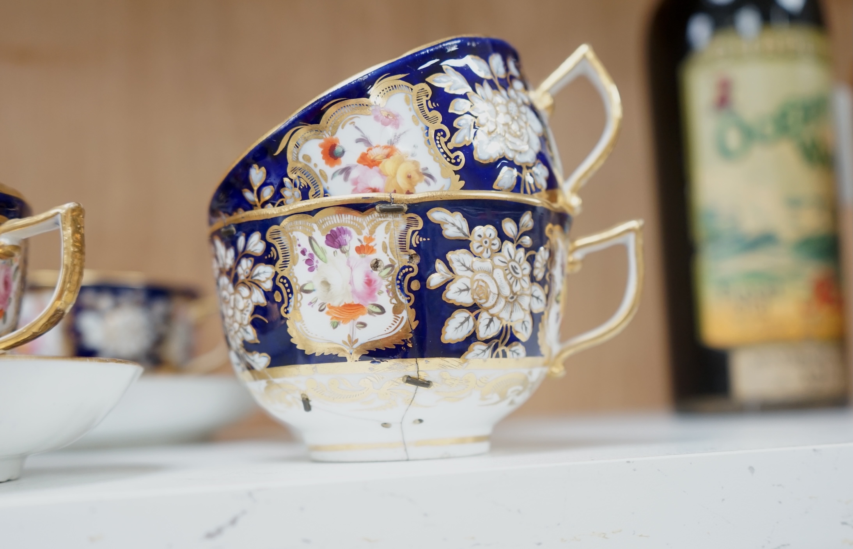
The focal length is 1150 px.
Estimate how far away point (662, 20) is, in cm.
43.4
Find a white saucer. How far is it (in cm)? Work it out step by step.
Location: (171, 411)
Edges: (75, 442), (247, 393)
Apparent size = sqrt((247 - 75)**2 + (442 - 393)**2) = 179 px
True size ~ 5.4 cm
Distance from the camera = focal length * true size / apparent size = 1150 * 5.4 / 179 = 34.7 cm
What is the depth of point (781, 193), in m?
0.396
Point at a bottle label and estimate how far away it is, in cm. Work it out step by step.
Location: (763, 188)
Edges: (758, 37), (765, 342)
Apparent size = sqrt((765 - 758)**2 + (342 - 37)**2) = 305 px
True size ~ 10.6 cm
Distance from the camera = focal length * true size / apparent size = 1150 * 10.6 / 305 = 40.0 cm
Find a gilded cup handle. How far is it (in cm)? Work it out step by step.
Location: (610, 112)
Edges: (578, 211), (582, 45)
Apparent size = sqrt((582 - 578)**2 + (211 - 45)**2) = 166 px
True size ~ 4.4 cm
Distance from the camera = focal length * true size / apparent size = 1150 * 4.4 / 166 = 30.5 cm
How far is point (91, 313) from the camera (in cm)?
35.1
